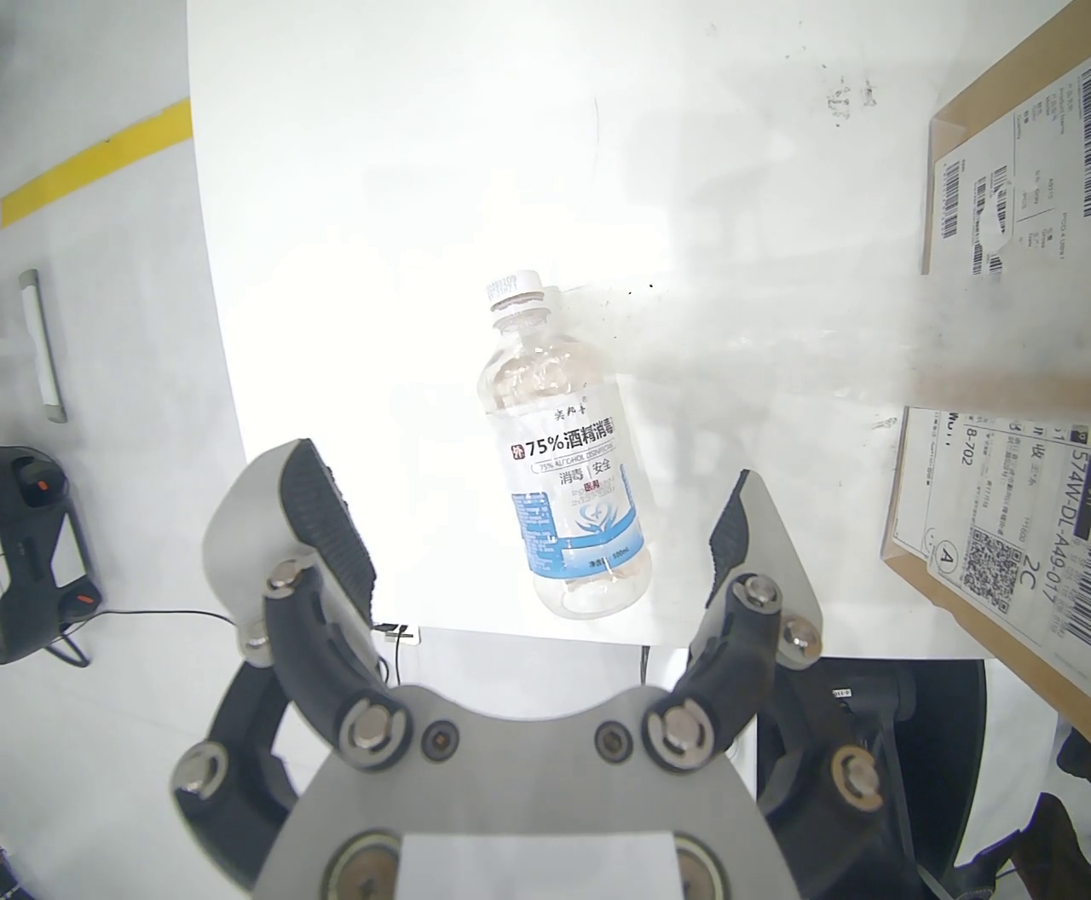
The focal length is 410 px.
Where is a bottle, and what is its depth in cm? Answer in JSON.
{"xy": [551, 401], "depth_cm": 18.5}
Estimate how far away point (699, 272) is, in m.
0.219
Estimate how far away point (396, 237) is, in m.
0.249
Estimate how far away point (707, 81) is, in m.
0.197
